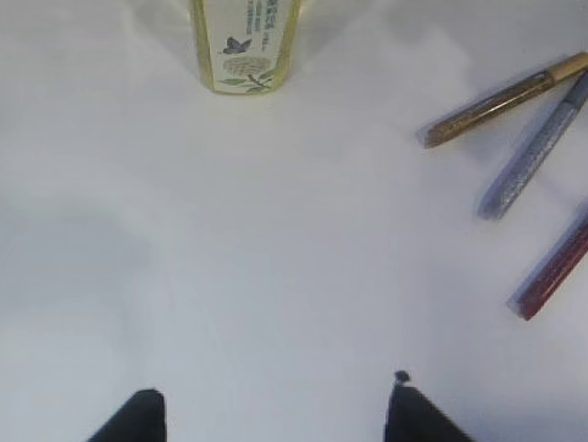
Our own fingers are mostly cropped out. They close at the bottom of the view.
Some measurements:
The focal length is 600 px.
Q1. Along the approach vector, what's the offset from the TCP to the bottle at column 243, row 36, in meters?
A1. 0.249 m

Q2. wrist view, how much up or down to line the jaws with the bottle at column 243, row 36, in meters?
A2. Up: 0.076 m

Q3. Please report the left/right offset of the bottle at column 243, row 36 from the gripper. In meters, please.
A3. Left: 0.015 m

